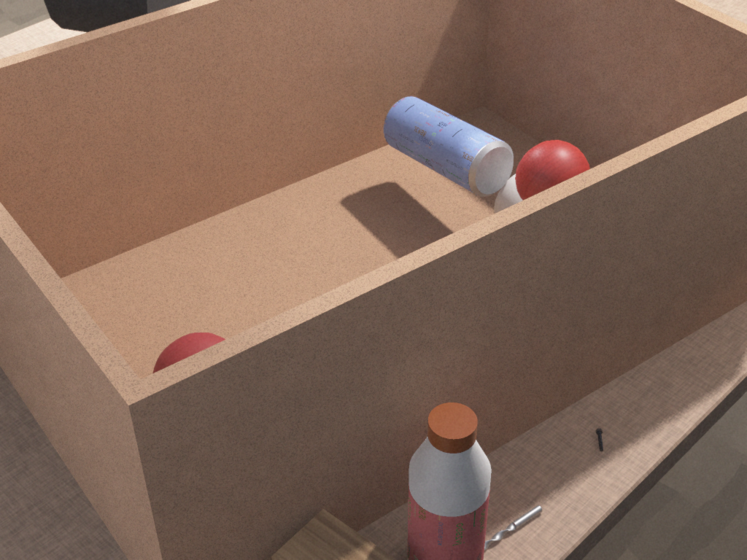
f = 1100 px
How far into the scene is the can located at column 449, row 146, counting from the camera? 990 millimetres or so.
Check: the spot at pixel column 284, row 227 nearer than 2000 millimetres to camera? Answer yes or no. Yes
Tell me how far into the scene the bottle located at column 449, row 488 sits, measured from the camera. Maybe 677 millimetres.
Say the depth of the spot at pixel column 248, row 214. The spot at pixel column 248, row 214 sits about 1074 millimetres away.
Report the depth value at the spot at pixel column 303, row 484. Roughly 717 millimetres.
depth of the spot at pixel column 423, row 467 Somewhere near 683 millimetres.
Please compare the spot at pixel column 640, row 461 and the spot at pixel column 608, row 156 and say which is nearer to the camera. Closer: the spot at pixel column 640, row 461
